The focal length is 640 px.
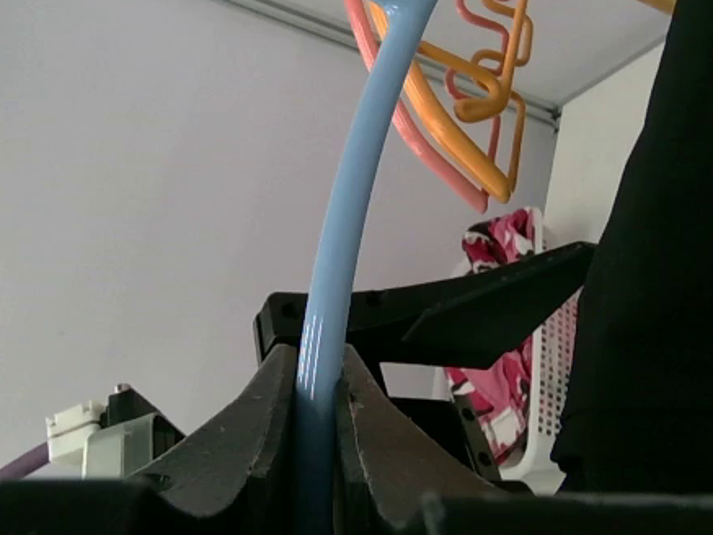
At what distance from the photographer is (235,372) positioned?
0.920m

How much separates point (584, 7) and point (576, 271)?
2.514 feet

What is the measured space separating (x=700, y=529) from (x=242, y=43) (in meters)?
1.042

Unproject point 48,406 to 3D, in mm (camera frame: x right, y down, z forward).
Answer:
(-413, 187, 836)

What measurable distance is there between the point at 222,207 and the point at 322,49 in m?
0.313

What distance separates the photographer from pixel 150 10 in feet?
3.119

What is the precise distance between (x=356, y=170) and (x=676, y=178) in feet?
0.278

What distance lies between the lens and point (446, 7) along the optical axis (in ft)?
3.063

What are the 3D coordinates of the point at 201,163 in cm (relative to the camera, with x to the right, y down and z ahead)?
(-23.2, -15.5, 94.5)

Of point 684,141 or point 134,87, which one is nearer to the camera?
point 684,141

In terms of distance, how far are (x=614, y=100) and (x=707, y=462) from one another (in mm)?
886

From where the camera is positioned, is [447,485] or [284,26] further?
[284,26]

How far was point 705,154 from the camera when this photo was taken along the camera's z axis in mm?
158

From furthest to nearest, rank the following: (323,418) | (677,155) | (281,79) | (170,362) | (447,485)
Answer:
(281,79) → (170,362) → (677,155) → (323,418) → (447,485)

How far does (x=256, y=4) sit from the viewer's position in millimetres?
992

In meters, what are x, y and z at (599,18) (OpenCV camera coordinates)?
(0.332, -0.341, 0.880)

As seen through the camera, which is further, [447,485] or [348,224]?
[348,224]

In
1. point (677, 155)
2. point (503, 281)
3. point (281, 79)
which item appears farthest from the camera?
point (281, 79)

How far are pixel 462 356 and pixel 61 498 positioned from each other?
229 mm

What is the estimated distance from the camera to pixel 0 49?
2.874 feet

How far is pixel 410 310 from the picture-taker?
23.1 centimetres

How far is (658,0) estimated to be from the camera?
0.403 meters

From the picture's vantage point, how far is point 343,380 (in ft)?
0.382
